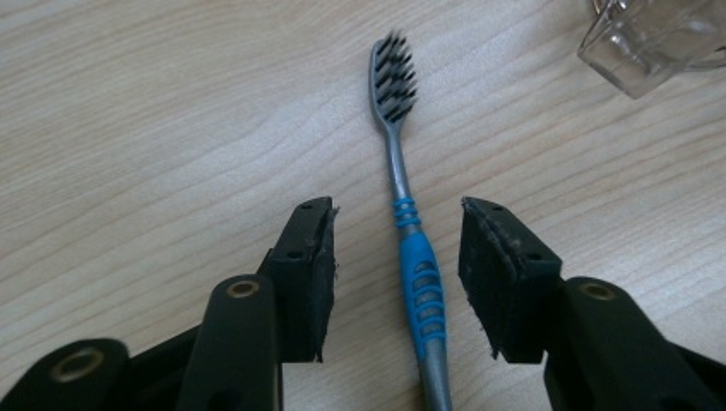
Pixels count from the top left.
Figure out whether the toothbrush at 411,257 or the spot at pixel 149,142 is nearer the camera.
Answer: The toothbrush at 411,257.
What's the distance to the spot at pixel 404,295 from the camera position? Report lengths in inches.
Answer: 4.6 inches.
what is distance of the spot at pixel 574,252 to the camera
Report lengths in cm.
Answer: 12.6 centimetres.
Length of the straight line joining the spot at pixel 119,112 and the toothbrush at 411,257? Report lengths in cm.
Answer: 12.3 centimetres.
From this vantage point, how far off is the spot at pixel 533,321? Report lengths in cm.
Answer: 7.4 centimetres.
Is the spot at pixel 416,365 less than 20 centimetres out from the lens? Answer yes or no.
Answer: Yes.
